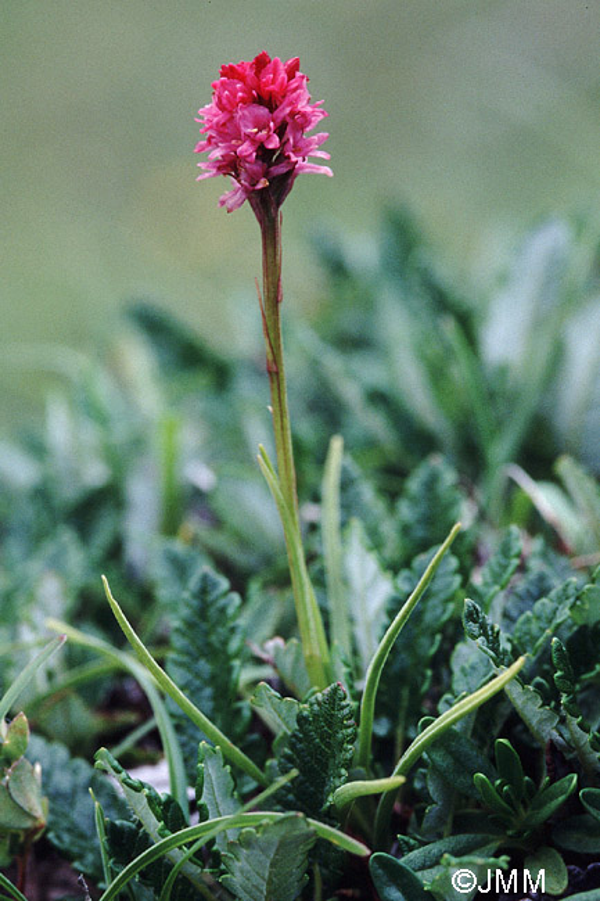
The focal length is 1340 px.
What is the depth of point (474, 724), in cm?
21.2
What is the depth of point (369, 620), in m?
0.236
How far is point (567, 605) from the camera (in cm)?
20.9
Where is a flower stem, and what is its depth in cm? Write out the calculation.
Position in the image: (284, 451)
Opposite edges: (263, 218), (313, 684)
Apparent size = sqrt((313 - 263)**2 + (684 - 218)**2) = 469 px
Physical size ~ 7.0 cm
Depth = focal length * physical size / apparent size = 1340 * 7.0 / 469 = 20.0 cm
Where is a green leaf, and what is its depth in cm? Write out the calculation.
Position in the image: (208, 659)
Opposite edges: (194, 775), (205, 567)
Apparent size = sqrt((205 - 194)**2 + (775 - 567)**2) = 208 px
Physical size ~ 3.5 cm
Depth = focal length * physical size / apparent size = 1340 * 3.5 / 208 = 22.5 cm
